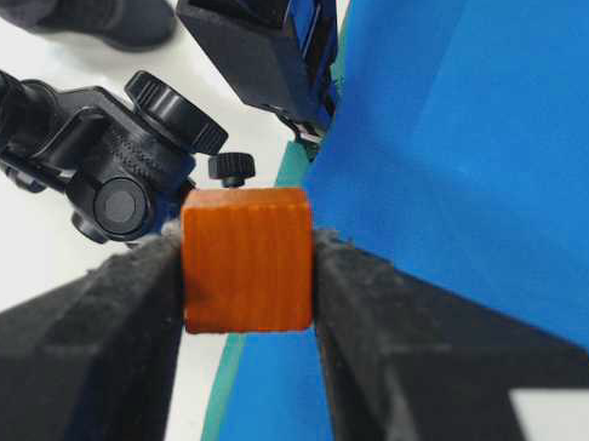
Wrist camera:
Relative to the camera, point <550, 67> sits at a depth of 0.411 m.
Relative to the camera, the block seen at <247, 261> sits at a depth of 0.150 m.
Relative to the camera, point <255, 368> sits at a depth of 0.420 m.
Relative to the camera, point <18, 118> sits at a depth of 0.280 m.
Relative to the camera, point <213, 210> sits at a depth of 0.148 m.
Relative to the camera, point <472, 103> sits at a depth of 0.415 m.
